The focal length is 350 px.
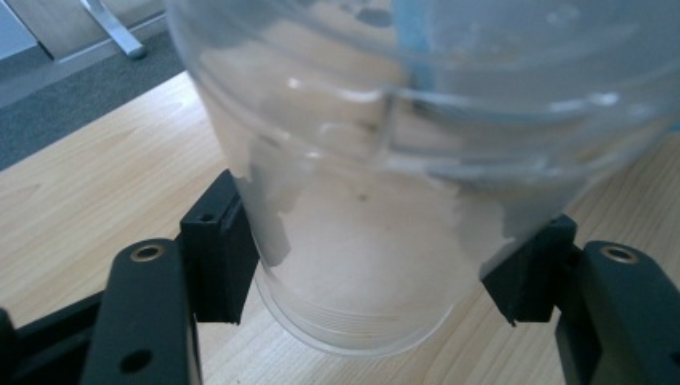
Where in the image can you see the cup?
[377, 233]

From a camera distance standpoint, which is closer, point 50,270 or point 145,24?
point 50,270

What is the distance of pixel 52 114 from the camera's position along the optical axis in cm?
119.5

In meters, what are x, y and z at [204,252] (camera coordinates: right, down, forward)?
(-0.030, 0.013, 0.076)

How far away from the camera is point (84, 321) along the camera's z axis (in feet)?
0.216

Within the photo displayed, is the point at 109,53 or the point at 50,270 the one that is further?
the point at 109,53

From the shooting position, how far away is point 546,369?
23.0 centimetres

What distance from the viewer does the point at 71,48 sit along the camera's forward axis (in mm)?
1369

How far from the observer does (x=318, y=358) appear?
0.769ft

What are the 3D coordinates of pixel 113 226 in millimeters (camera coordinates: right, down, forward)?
(-188, 28, 286)

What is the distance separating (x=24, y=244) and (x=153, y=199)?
102mm

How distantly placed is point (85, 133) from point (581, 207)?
462mm

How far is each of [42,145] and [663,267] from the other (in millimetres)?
1502

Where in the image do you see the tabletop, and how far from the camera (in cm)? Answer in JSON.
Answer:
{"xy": [87, 183], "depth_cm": 30.8}

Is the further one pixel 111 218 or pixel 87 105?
pixel 87 105

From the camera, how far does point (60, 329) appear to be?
0.064 m

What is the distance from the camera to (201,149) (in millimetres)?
327

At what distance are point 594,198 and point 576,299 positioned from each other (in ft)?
0.929

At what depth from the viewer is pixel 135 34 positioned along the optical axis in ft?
4.699
